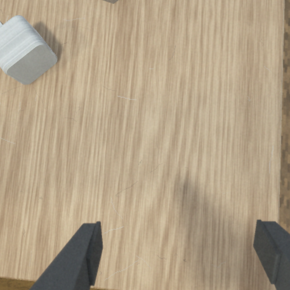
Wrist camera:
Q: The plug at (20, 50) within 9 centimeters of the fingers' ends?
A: no
